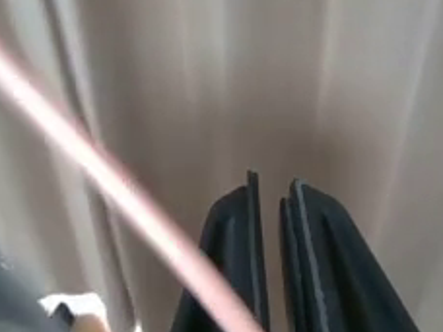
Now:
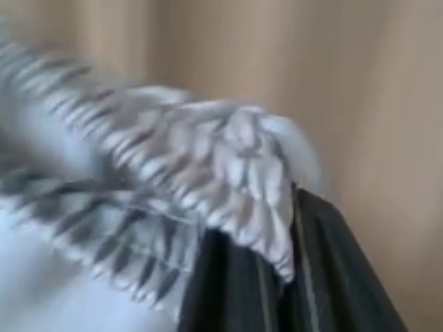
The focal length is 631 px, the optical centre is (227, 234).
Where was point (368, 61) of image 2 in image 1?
[333, 9]
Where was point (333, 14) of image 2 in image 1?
out of view
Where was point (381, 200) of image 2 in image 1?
[365, 136]
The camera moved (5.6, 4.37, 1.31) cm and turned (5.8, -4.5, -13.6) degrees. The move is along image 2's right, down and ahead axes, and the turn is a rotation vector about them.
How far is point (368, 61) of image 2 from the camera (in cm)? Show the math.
In image 1: (333, 9)
Lens distortion: small
With the camera's turn undone = (333, 9) rotated by (-5.8, 4.5, 13.6) degrees = (423, 111)
Parallax in x = 423 - 368 = 55 px
Pixels from centre = 423 - 227 = 196 px
Depth = (focal length * move right - pixels from centre * move ahead) / parallax = (631 * 5.6 - 196 * 1.31) / 55 = (3533.6 - 256.76) / 55 = 3276.84 / 55 = 59.6 cm
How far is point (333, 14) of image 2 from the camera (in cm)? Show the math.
In image 1: out of view, so can't triangulate
Estimated depth: about 56.7 cm
